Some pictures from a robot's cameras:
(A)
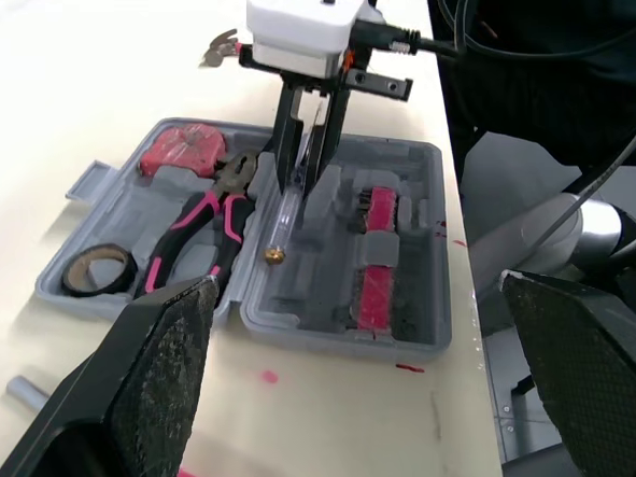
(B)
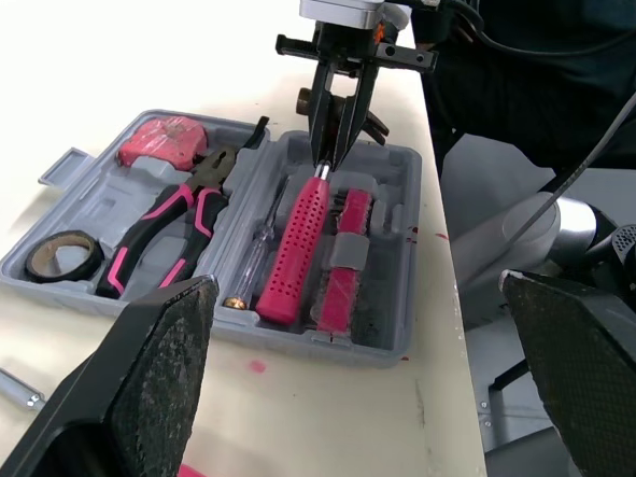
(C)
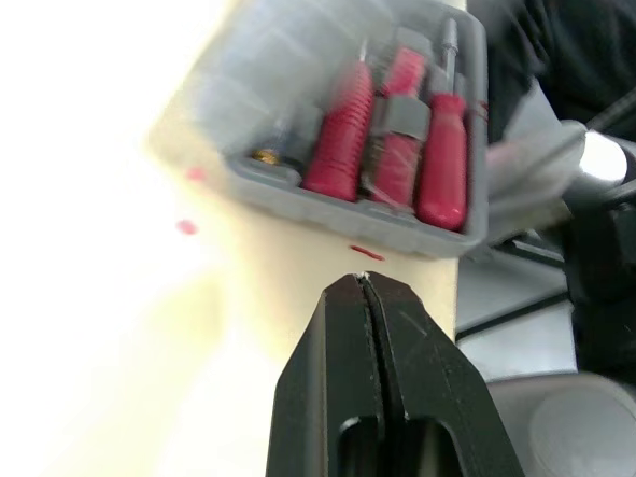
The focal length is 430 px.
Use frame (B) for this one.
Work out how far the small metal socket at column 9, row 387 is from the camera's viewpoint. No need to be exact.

0.20 m.

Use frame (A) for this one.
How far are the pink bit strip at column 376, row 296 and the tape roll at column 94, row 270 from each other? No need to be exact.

0.17 m.

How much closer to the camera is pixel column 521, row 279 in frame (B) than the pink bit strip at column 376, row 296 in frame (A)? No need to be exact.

0.15 m.

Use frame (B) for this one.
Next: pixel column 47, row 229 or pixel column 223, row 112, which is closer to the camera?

Pixel column 47, row 229.

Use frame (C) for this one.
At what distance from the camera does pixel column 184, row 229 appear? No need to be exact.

0.17 m.

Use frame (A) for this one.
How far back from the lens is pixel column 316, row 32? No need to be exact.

0.17 m.

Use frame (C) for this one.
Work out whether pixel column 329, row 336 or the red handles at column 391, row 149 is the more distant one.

The red handles at column 391, row 149.

